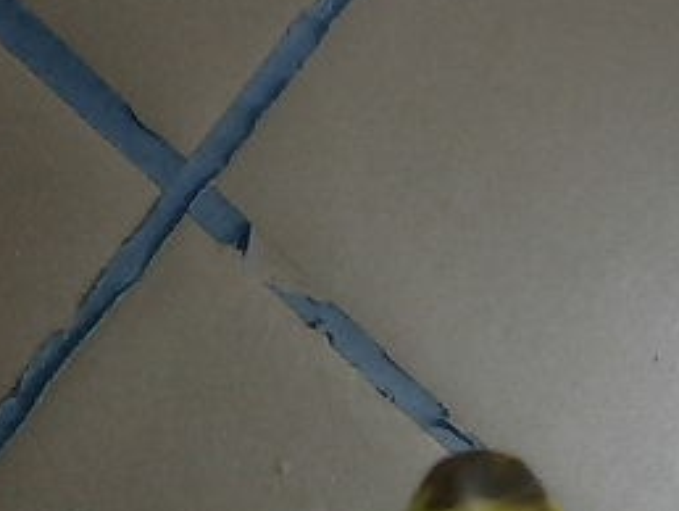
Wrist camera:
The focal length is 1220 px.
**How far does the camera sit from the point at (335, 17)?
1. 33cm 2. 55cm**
1

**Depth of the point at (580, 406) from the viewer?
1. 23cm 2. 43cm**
2

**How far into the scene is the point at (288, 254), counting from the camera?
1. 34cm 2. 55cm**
1

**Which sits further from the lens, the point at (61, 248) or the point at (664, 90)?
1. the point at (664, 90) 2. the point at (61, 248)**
1

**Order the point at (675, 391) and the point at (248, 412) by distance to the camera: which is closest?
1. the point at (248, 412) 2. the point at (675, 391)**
1

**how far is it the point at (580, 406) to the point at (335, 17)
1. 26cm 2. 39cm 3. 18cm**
3

